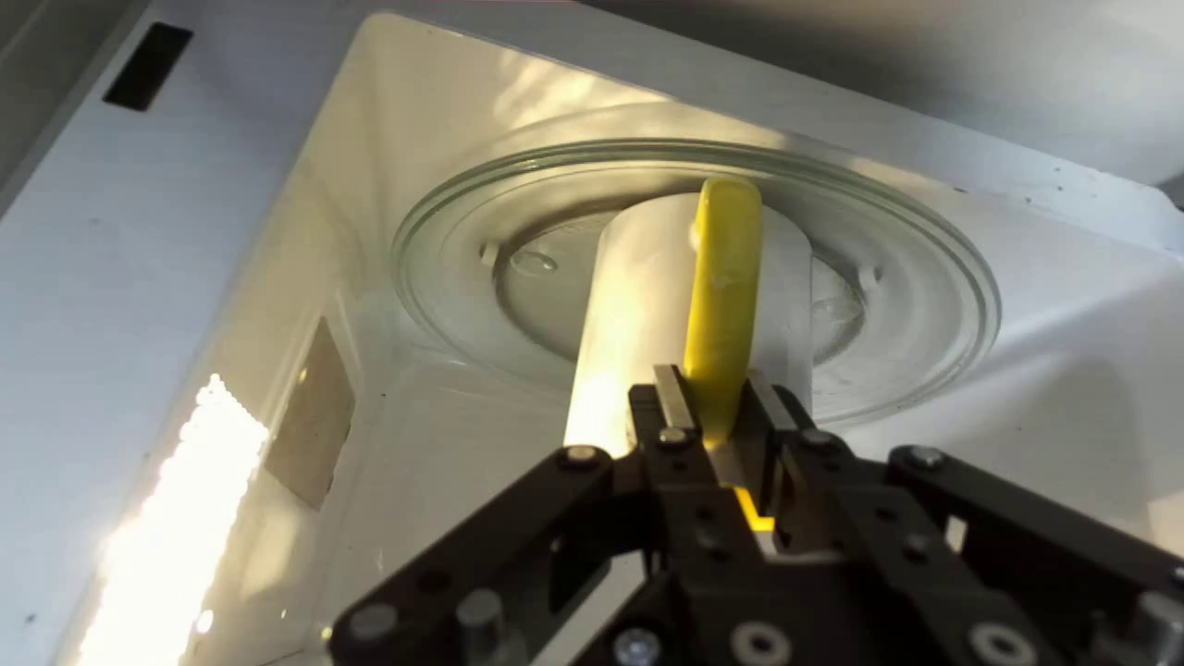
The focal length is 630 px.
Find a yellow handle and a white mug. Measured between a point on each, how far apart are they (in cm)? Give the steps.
Yellow handle: at (727, 268), depth: about 15.6 cm
White mug: at (637, 305), depth: about 19.4 cm
Offset across the image: about 2.0 cm
Depth offset = 19.4 - 15.6 = 3.8 cm
Distance = sqrt(offset across the image^2 + depth offset^2) = sqrt(2.0^2 + 3.8^2) = 4.3 cm
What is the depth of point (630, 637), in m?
0.077
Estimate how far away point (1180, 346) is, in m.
0.214
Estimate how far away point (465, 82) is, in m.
0.198
